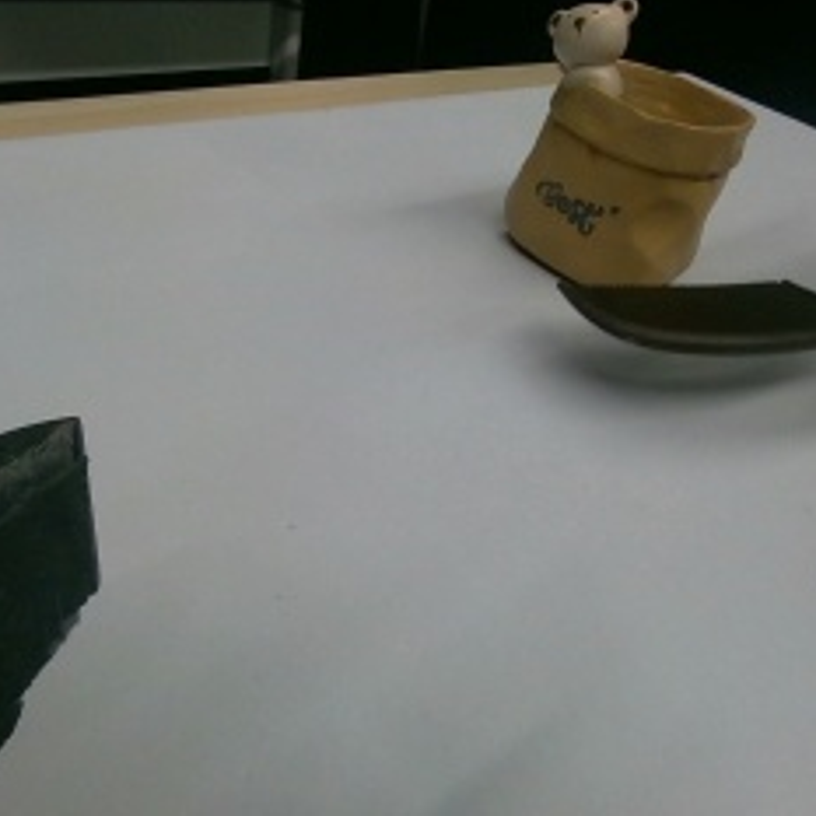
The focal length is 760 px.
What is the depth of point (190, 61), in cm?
169.9
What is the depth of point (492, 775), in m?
0.157
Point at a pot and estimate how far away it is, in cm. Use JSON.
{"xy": [625, 176], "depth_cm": 29.0}
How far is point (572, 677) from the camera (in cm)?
17.9
